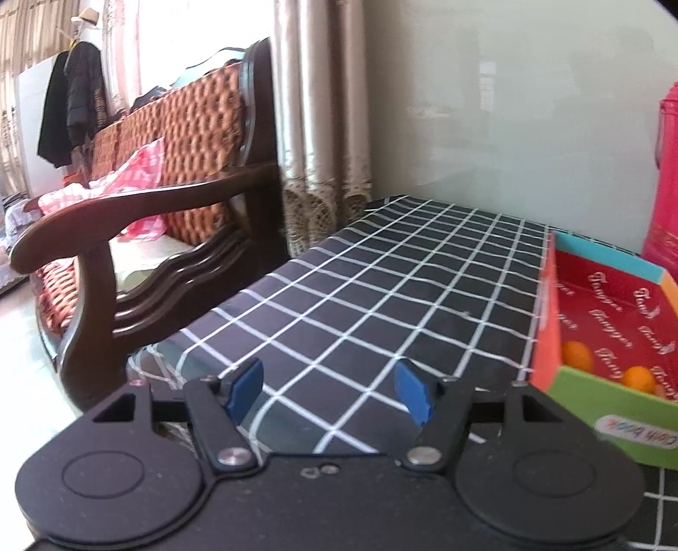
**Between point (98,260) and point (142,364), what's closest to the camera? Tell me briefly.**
Out of point (98,260) and point (142,364), closest to the camera is point (142,364).

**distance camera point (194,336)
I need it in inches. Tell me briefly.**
Looking through the camera, point (194,336) is about 10.0 in away.

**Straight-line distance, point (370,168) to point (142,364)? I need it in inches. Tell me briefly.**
Straight-line distance, point (370,168) to point (142,364): 21.1 in.

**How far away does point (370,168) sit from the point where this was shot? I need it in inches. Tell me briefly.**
Point (370,168) has a depth from the camera of 24.7 in.

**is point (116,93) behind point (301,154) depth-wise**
Yes.

